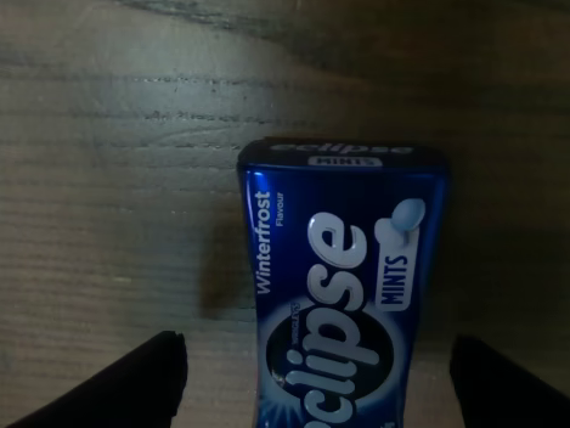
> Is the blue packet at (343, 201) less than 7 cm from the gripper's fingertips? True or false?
True
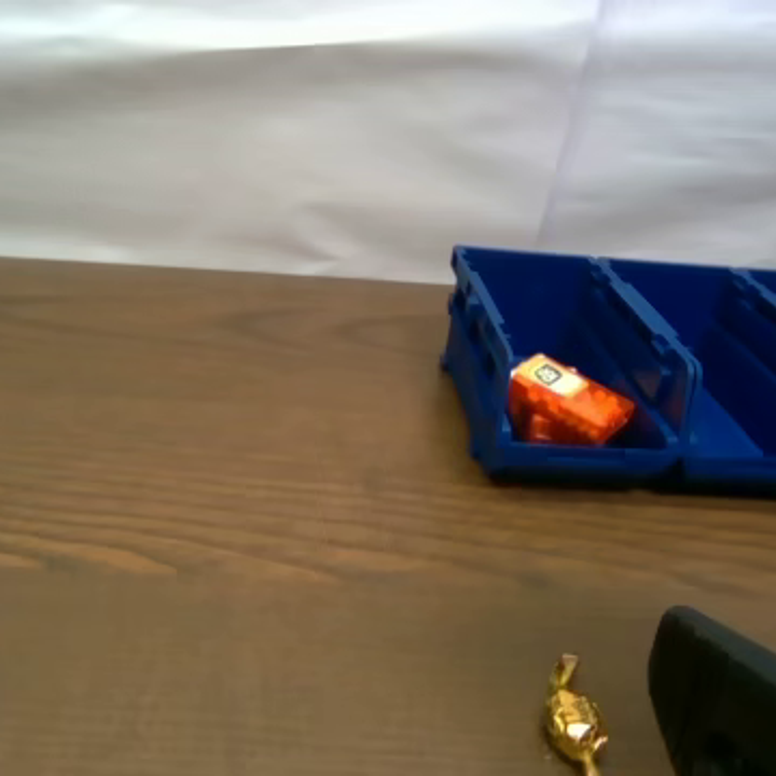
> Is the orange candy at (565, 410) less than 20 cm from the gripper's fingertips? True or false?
False
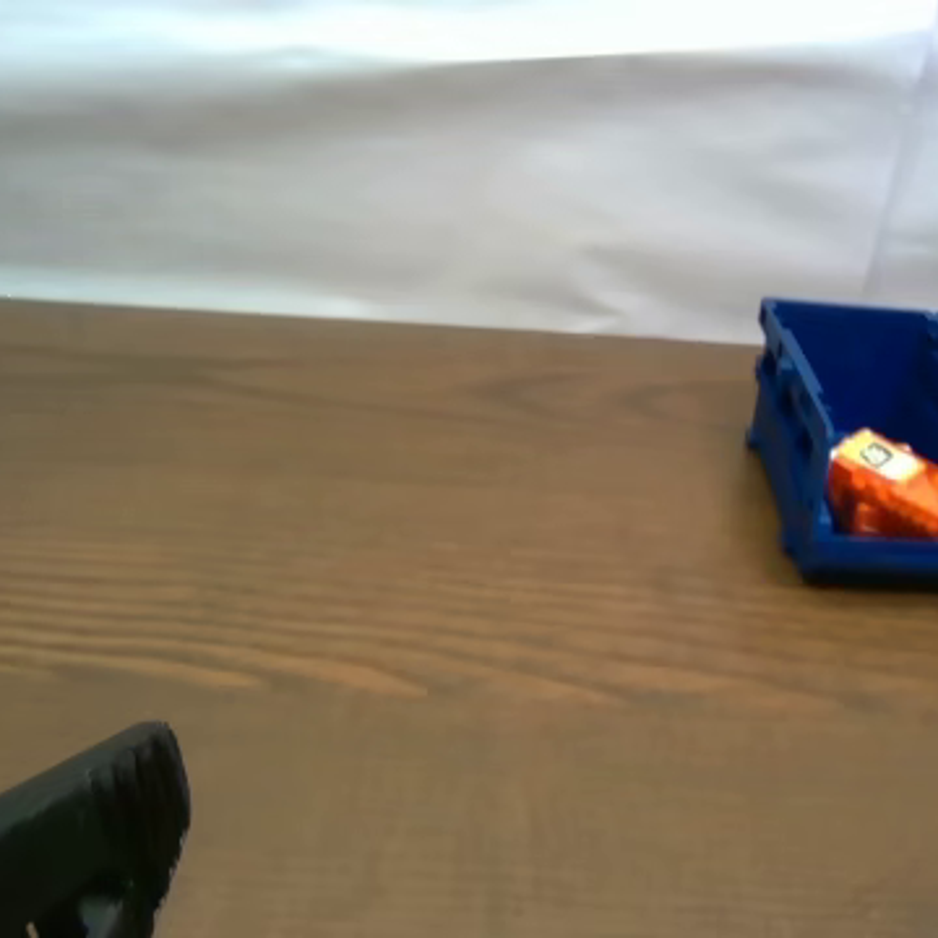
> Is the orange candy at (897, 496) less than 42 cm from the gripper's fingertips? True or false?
True
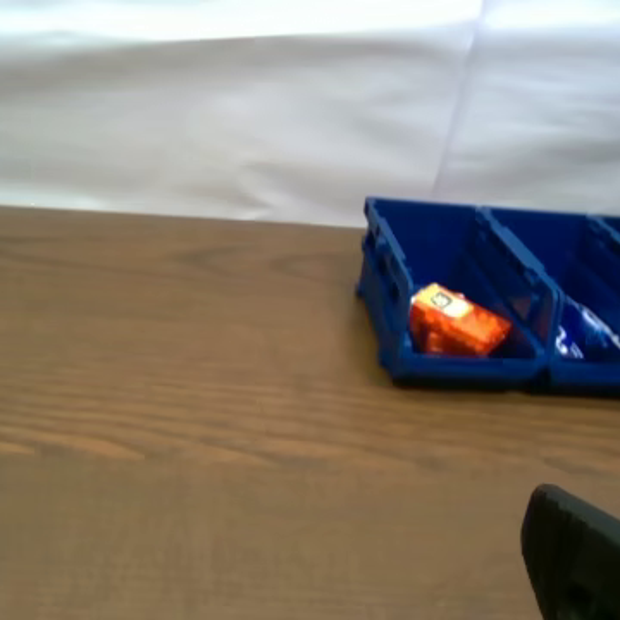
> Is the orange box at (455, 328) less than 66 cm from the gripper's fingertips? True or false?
True
